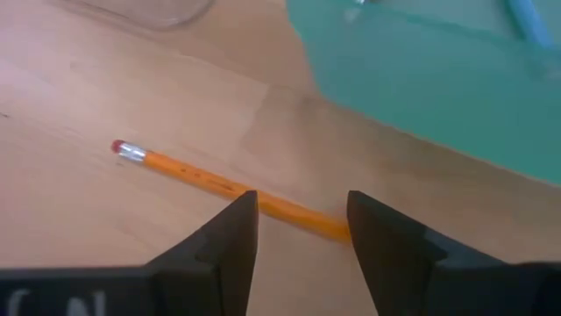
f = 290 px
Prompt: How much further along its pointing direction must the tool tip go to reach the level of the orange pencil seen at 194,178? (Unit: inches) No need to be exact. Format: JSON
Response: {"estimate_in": 1}

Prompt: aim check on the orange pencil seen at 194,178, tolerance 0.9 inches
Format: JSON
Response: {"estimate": false}

